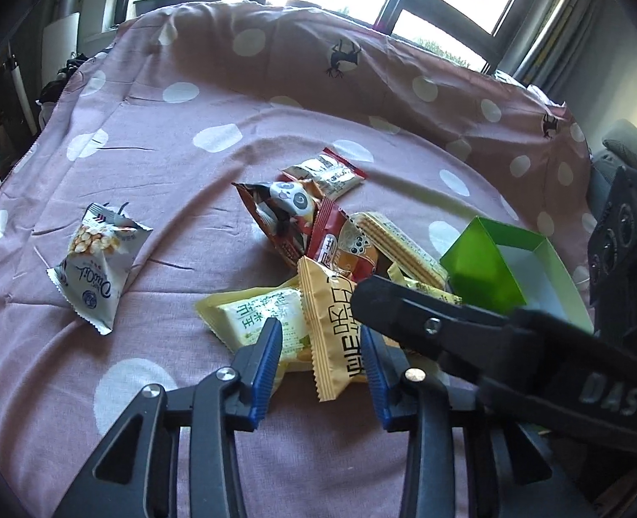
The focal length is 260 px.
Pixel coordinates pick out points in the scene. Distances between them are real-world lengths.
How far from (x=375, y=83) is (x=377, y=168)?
258mm

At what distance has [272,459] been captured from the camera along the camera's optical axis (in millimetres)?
116

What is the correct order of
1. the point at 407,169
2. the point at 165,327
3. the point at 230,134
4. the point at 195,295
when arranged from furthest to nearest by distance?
the point at 407,169
the point at 230,134
the point at 195,295
the point at 165,327

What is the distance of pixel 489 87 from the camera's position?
1.497 ft

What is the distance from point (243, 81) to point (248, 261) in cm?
40.5

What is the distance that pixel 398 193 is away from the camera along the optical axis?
325 mm

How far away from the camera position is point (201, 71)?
1.185 ft

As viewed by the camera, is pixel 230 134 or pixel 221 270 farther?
pixel 230 134

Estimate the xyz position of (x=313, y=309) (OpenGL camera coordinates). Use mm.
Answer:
(-3, -27, -137)

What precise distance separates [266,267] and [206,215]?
7.8 cm

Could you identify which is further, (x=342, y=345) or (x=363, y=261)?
(x=363, y=261)

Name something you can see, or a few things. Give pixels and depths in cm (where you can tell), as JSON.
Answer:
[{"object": "white-blue snack bag", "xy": [98, 263]}, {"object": "pale yellow pack", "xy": [262, 318]}, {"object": "cloth", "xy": [199, 112], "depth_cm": 31.9}]

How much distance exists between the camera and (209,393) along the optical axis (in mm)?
65

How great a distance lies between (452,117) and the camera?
47.3 centimetres

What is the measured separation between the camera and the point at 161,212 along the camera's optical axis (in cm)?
20.2

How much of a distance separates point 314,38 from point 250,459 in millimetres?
621

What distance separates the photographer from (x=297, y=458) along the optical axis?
4.72 inches

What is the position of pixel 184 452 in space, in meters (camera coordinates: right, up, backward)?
(-0.079, -0.112, -0.103)
